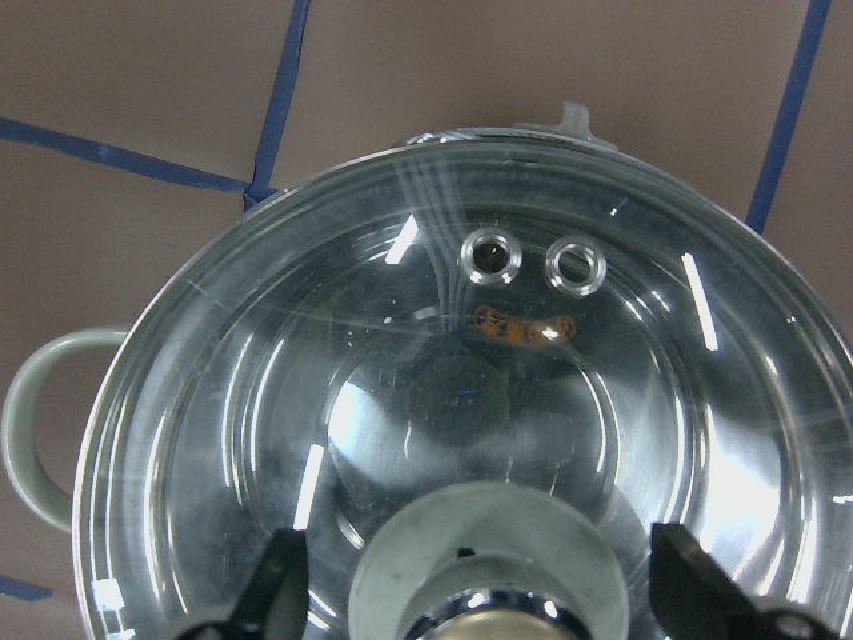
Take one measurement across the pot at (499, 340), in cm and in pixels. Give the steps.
True span ≈ 12.1 cm
Edges: (426, 136), (429, 610)
Span in the image = √((429 - 426)² + (610 - 136)²) = 474 px
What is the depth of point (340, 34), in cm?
30.0
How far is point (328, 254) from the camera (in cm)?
19.4
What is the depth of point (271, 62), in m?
0.302
